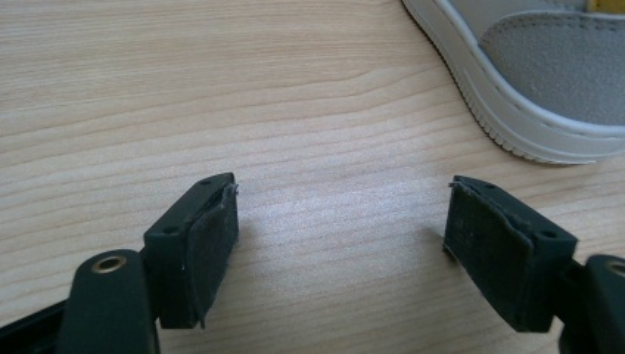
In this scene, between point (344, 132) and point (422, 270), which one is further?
point (344, 132)

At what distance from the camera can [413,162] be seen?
4.67 inches

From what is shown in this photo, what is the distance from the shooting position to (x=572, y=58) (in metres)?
0.091

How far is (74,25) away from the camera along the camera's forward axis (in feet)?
0.510

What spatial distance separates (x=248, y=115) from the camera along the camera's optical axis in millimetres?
129

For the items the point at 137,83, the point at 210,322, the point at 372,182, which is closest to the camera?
the point at 210,322

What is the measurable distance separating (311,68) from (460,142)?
0.070 m

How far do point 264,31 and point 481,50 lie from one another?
0.097 m

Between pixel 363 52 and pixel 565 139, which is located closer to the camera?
pixel 565 139

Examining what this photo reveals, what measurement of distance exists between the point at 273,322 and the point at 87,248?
64 mm

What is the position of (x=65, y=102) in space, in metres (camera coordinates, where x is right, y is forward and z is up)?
(-0.102, 0.132, 0.031)

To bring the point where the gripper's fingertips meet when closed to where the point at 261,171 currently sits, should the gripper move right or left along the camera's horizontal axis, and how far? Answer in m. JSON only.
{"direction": "left", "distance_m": 0.029}

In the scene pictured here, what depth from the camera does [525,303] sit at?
6.3 centimetres

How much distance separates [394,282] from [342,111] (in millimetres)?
69

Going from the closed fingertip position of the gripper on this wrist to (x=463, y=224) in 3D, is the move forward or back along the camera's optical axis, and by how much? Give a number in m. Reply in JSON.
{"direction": "back", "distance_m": 0.030}

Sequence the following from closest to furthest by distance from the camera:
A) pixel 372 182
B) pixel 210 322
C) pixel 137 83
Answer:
pixel 210 322
pixel 372 182
pixel 137 83

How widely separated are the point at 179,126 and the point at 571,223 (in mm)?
146

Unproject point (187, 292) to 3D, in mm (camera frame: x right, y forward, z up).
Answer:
(-25, 63, -23)

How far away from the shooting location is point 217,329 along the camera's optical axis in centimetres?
9.1

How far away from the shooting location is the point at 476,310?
0.094 m

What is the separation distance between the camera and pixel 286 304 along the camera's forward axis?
94 mm

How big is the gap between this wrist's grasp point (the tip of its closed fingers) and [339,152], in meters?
0.018

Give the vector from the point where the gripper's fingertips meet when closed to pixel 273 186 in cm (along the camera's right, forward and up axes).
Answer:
(-2.4, 0.1, 0.3)

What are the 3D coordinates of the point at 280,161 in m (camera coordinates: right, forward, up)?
(-0.011, 0.119, 0.006)

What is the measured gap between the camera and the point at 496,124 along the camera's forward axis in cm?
12.0

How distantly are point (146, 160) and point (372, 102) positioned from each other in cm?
9.1
